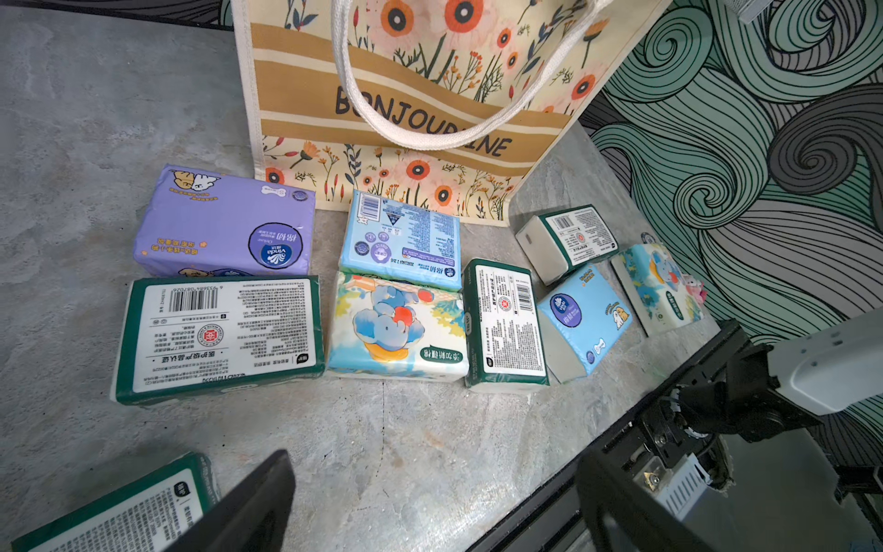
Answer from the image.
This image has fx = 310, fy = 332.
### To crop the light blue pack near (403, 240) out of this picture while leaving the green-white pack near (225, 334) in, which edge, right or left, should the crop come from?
right

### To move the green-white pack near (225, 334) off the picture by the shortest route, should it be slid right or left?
left

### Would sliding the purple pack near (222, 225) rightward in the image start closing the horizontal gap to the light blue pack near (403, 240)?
yes

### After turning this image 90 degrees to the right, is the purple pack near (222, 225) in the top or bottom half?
top

